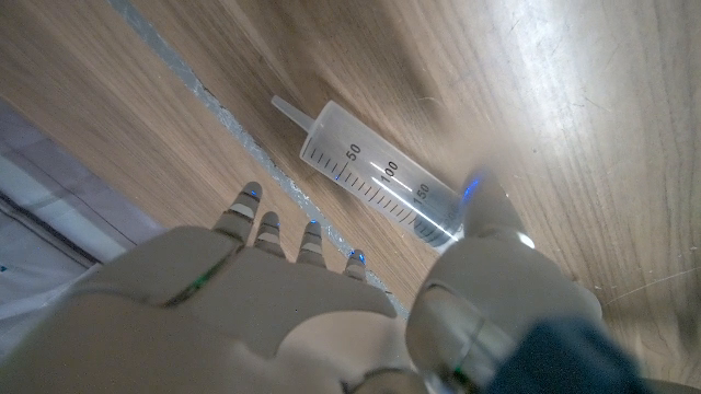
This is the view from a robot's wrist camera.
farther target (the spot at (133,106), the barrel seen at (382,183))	The spot at (133,106).
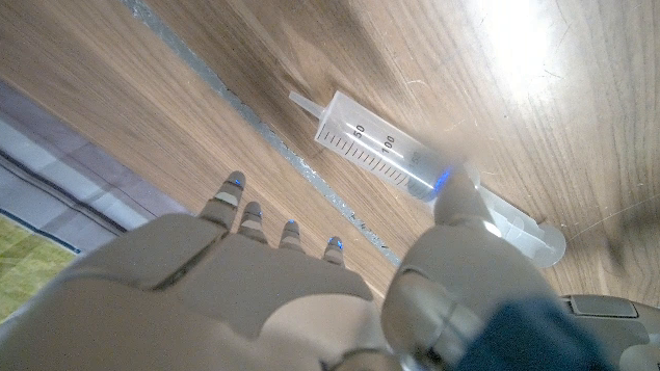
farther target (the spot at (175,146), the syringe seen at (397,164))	The spot at (175,146).
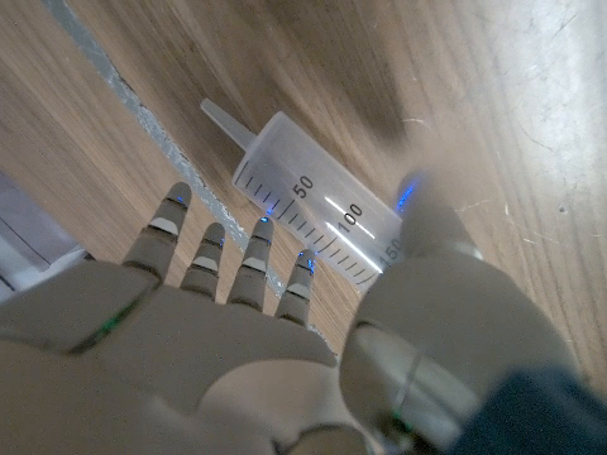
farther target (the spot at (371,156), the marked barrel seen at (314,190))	The spot at (371,156).
